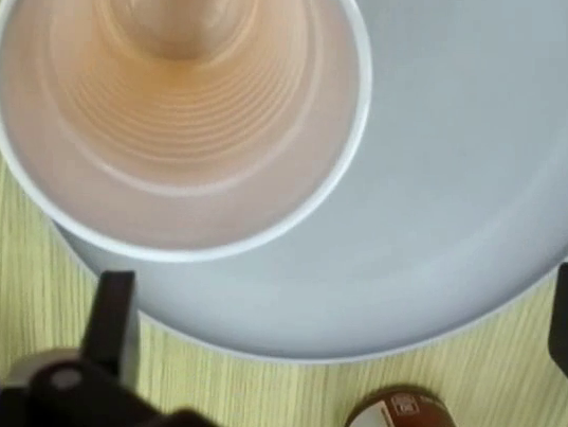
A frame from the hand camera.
[request] Depth of pixel (257,284) from the viewer?
1. 35.5 cm
2. 17.2 cm
3. 72.9 cm
[reply] 1
[request] How far is pixel (236,172) from me, looking through this camera?
1. 33.8 cm
2. 50.7 cm
3. 22.5 cm
[reply] 3
[request] Camera-to-pixel (153,22) range?
1. 50.0 cm
2. 145.1 cm
3. 29.4 cm
4. 85.2 cm
[reply] 3
[request] Measure pixel (294,135) to pixel (236,172), straight line. In cm, please.
[reply] 2.0 cm
[request] Check whether the distance from the camera to pixel (547,249) is below 50 cm.
1. Yes
2. No
[reply] 1
[request] Give the 3D distance separating pixel (153,22) and pixel (177,21). In cm, please.
[reply] 0.9 cm
[request] Pixel (177,21) — depth?
1. 15.6 cm
2. 29.5 cm
[reply] 2
